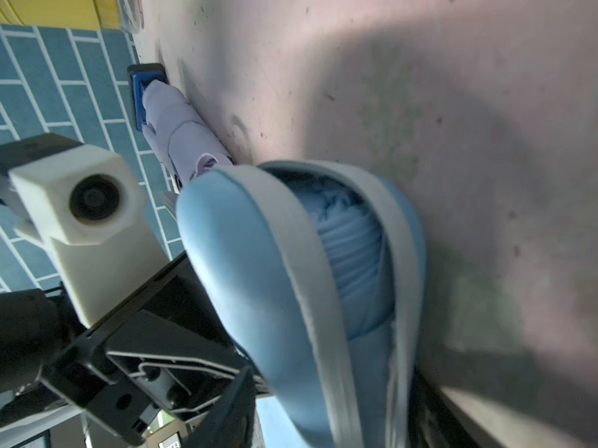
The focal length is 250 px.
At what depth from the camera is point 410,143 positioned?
0.217ft

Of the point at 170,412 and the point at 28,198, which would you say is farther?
the point at 170,412

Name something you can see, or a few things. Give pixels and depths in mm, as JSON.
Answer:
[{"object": "lilac umbrella", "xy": [183, 128], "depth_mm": 202}, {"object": "light blue umbrella", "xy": [351, 248], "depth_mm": 61}]

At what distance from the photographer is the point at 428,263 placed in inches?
2.76

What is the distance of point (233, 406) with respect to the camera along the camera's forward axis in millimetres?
75

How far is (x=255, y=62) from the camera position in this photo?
0.127 m

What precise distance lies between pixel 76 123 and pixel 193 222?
0.637 m

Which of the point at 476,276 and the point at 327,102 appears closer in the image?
the point at 476,276

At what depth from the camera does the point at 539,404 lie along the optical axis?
2.07 inches

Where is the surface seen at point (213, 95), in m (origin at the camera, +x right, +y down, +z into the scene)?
(-0.062, -0.089, 0.196)

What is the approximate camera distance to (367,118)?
7.7cm

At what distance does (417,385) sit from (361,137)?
76mm

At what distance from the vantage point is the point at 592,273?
0.040 metres

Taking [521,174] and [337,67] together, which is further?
[337,67]

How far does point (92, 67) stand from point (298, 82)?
608mm

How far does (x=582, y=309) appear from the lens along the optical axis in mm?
43

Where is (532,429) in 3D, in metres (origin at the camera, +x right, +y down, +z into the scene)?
(0.057, 0.047, 0.055)

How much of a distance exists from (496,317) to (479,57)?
0.054 m
